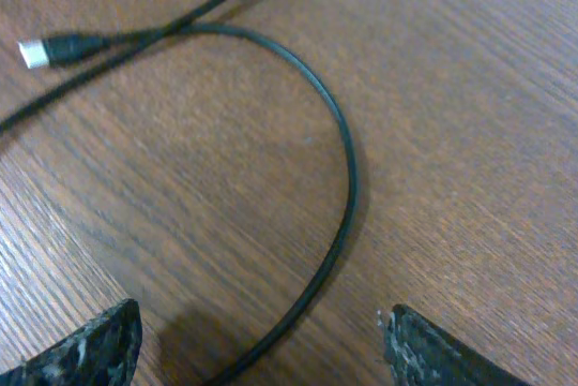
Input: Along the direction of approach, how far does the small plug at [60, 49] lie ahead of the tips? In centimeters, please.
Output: 7.2 centimeters
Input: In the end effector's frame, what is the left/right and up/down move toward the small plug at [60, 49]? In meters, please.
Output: left 0.081 meters, up 0.066 meters
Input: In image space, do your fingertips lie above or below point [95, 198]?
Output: below
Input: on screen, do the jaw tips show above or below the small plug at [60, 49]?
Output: below
